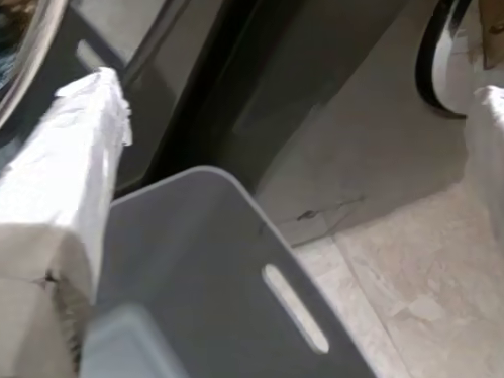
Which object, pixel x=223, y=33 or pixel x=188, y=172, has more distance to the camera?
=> Pixel x=188, y=172 is further.
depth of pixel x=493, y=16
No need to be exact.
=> 44 cm or so.
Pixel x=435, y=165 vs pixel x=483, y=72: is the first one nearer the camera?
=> no
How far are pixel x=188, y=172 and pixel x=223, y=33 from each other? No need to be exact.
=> 12 cm
